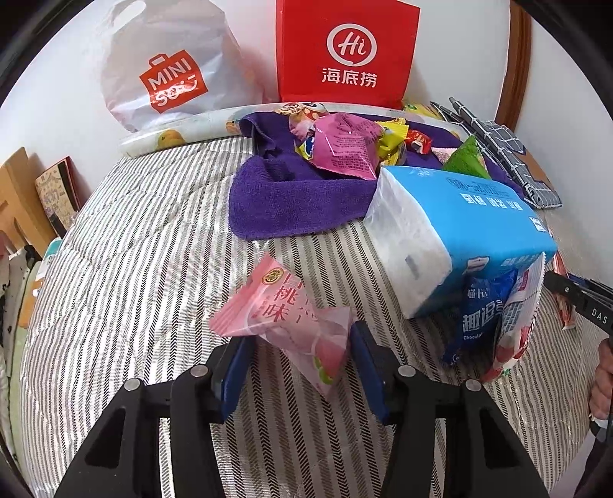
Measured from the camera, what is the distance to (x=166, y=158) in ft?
0.874

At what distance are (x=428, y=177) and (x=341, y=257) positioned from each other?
0.262 ft

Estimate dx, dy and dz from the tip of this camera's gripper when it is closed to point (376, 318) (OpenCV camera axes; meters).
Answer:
(0.044, -0.004, 0.001)

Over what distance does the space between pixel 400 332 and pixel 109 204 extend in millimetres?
320

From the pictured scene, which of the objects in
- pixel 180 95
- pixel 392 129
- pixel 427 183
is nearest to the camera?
pixel 427 183

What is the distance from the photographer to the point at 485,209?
0.110 meters

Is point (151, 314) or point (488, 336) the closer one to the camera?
point (488, 336)

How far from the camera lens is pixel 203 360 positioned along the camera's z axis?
0.363ft

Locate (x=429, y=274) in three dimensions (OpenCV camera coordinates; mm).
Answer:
(63, 4, 105)

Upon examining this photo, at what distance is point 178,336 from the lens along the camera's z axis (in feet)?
0.386

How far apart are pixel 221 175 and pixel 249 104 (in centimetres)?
17.8

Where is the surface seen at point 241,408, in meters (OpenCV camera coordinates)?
(-0.029, 0.069, 0.096)

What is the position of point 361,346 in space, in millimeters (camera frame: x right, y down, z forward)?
(25, 34, 94)

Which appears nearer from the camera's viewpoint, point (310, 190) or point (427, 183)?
point (427, 183)

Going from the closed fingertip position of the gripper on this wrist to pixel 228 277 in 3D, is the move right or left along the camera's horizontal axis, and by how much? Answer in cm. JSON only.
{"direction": "left", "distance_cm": 4.8}

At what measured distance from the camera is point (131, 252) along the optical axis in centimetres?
15.7

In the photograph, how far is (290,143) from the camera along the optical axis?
0.263 metres

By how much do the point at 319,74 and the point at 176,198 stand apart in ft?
0.986

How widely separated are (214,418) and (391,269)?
129 mm

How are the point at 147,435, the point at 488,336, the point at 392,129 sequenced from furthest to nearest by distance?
the point at 392,129, the point at 488,336, the point at 147,435

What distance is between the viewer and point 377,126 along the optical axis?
175 mm

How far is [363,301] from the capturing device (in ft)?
0.453

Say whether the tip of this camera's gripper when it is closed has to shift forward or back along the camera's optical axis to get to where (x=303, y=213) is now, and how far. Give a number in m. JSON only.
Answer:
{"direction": "forward", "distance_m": 0.027}

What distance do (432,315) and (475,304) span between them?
3.9cm

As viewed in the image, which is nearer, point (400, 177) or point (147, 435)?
point (147, 435)

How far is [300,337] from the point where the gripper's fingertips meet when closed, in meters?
0.035

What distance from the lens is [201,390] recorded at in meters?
0.066
